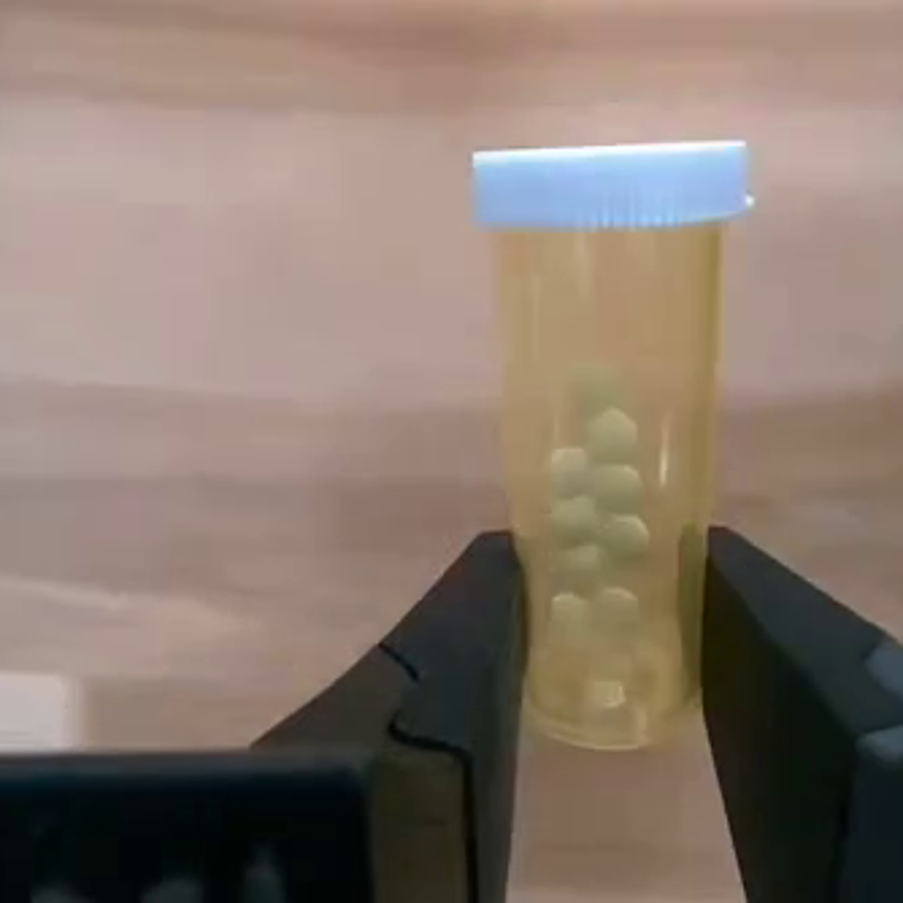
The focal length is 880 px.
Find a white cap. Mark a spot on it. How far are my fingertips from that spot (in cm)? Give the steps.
Where the fingertips would meet: pixel (608, 565), depth ≈ 10.9 cm
White cap: pixel (655, 185), depth ≈ 8.3 cm
Forward = object depth − fingertip depth = 8.3 − 10.9 = -2.6 cm
Right of the fingertips ≈ 0.2 cm
Down from the fingertips ≈ -4.0 cm
Straight-line distance = √(forward² + right² + down²) = √((-2.6)² + 0.2² + (-4.0)²) = 4.8 cm
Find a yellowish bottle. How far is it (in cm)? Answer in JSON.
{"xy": [606, 214], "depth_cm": 8.4}
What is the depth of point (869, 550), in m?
0.149
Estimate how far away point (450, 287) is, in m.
0.152
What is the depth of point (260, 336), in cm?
15.5
